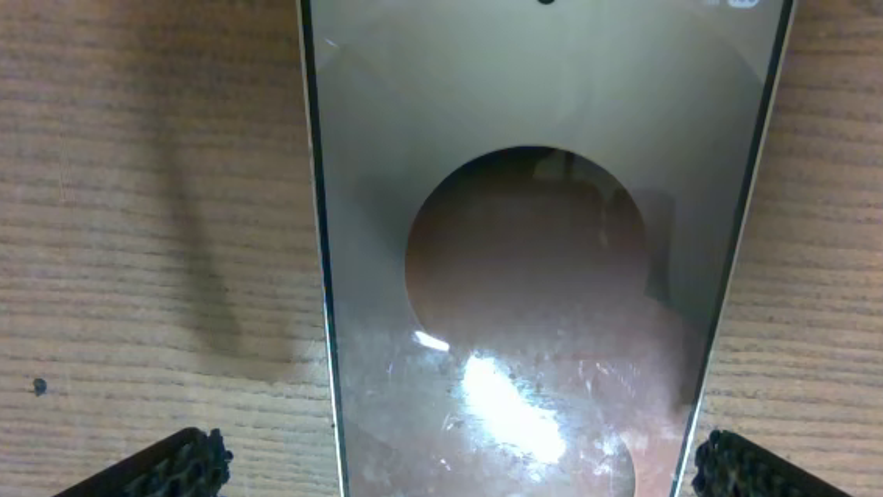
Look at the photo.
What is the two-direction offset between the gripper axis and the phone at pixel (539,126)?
right 0.014 metres / up 0.057 metres
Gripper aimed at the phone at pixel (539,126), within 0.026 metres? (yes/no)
no
